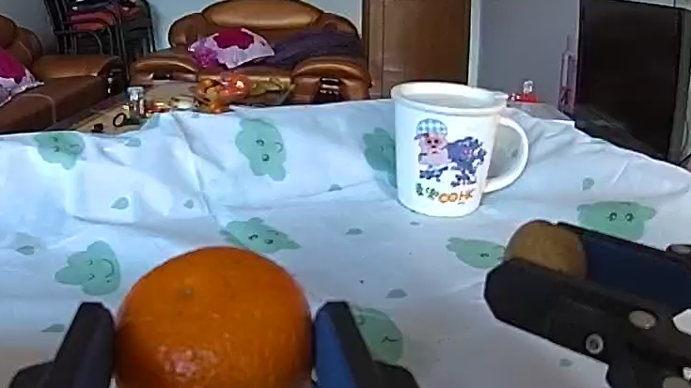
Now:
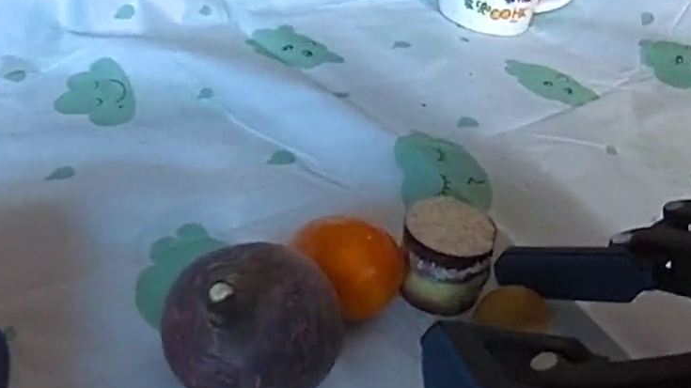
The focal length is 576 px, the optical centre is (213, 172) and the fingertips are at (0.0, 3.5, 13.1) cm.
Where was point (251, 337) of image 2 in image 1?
out of view
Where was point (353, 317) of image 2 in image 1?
out of view
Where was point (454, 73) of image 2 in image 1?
[395, 254]
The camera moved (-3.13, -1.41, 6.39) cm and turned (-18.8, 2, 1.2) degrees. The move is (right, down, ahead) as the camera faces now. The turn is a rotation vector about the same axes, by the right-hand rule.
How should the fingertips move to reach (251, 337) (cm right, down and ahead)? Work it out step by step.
Match in image 1: out of view, so can't triangulate
Depth ≈ 13.9 cm
Right of the camera = (x − centre x) × depth ÷ focal length = (251 − 213) × 13.9 ÷ 576 = 0.9 cm
Down from the camera = (y − centre y) × depth ÷ focal length = (337 − 172) × 13.9 ÷ 576 = 4.0 cm
From the fingertips = (right, down, depth) − fingertips = (0.9, 4.0, 13.9) − (0.0, 3.5, 13.1) = (0.9, 0.5, 0.8) cm
Between the fingers? maybe
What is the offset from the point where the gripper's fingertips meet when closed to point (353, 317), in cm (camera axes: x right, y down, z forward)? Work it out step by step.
Match in image 1: out of view, so can't triangulate
Depth ≈ 17.4 cm
Right of the camera ≈ 4.4 cm
Down from the camera ≈ 4.6 cm
From the fingertips = (right, down, depth) − fingertips = (4.4, 4.6, 17.4) − (0.0, 3.5, 13.1) = (4.4, 1.1, 4.3) cm
Between the fingers? no
